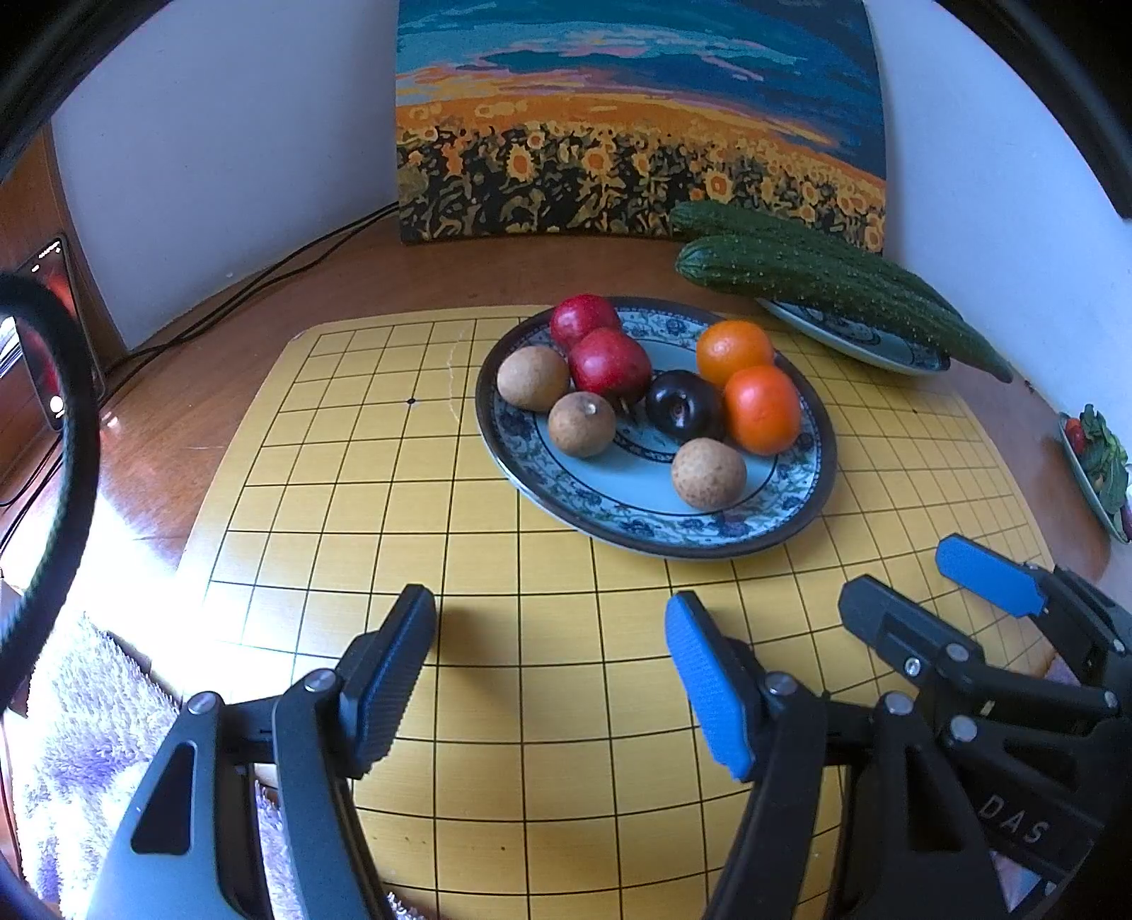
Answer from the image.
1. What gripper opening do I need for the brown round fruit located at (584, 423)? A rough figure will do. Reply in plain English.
Maybe 2 centimeters.
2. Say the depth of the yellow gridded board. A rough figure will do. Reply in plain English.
9 centimeters, roughly.
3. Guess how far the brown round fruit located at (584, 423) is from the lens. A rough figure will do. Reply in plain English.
Depth: 14 centimeters.
